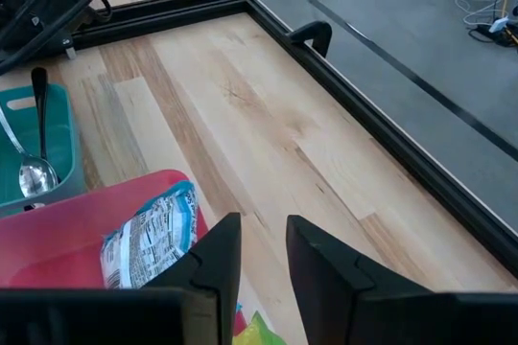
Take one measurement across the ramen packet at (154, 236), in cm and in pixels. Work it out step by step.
Physical size ~ 9.8 cm
Edge pixels: (104, 280), (195, 202)
Size in pixels = sqrt((195 - 104)**2 + (280 - 202)**2) = 120 px
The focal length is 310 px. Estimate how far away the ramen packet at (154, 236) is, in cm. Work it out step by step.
Distance = focal length * physical size / size in pixels = 310 * 9.8 / 120 = 25.3 cm
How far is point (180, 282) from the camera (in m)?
0.060
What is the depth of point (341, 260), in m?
0.070
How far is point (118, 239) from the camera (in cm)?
25.4
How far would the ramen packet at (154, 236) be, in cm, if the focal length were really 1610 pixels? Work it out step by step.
Distance = focal length * physical size / size in pixels = 1610 * 9.8 / 120 = 131.5 cm
